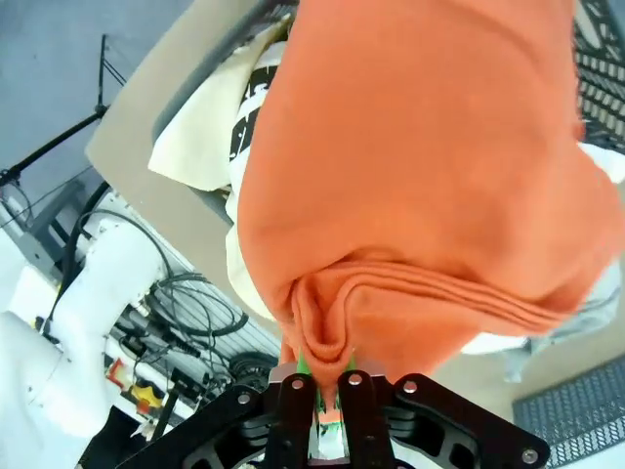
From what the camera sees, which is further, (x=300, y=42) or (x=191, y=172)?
(x=191, y=172)

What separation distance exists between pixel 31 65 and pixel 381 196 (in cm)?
195.5

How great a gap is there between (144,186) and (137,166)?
0.092ft

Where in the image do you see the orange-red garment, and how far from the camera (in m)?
(421, 166), 0.142 m

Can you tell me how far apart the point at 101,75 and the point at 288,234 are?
1291 mm

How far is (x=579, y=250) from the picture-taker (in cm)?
14.0

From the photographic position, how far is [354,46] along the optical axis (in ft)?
0.426

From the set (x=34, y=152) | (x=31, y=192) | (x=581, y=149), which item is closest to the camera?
(x=581, y=149)

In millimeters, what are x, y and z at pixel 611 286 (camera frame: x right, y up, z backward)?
(380, -65, -327)

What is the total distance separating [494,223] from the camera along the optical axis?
143 mm

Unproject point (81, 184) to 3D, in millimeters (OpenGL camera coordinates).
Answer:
(-1244, 276, -1624)

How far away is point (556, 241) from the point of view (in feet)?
0.460

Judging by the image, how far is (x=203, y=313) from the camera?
0.778 metres

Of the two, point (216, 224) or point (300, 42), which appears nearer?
point (300, 42)

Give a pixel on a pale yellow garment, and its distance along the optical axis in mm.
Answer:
(199, 137), 207 mm

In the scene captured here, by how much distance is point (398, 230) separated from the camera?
0.146 m

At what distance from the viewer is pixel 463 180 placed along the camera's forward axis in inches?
5.60

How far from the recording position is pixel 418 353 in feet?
0.489

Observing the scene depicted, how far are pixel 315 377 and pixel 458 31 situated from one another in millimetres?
148
